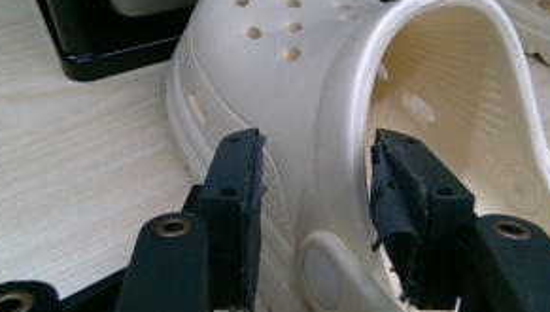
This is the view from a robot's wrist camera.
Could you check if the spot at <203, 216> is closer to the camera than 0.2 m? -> yes
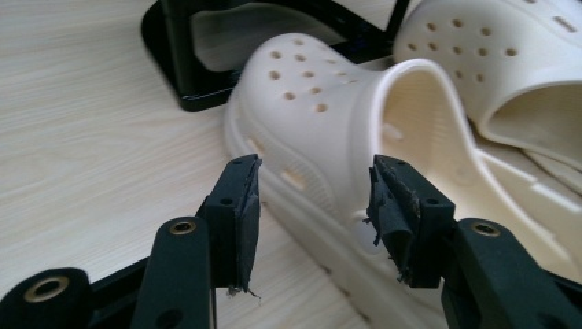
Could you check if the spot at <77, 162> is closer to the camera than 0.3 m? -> yes
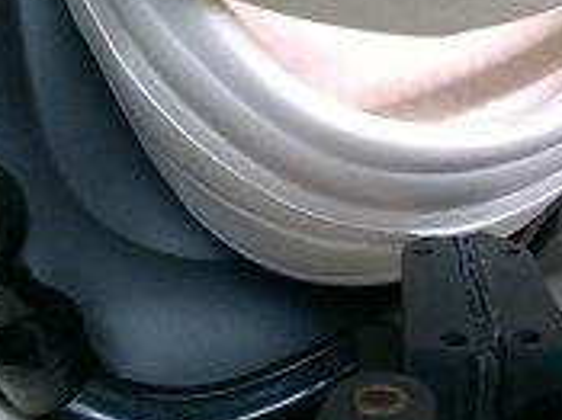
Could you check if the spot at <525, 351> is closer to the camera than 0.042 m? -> no
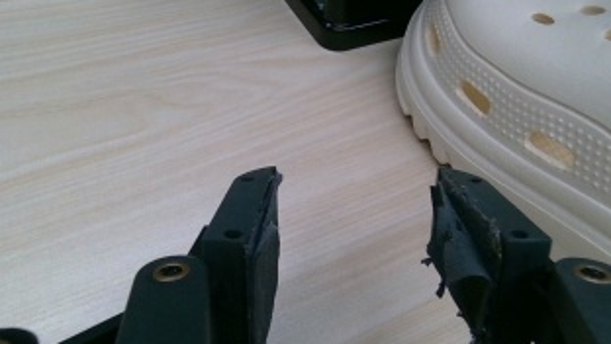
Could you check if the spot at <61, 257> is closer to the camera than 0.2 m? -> yes
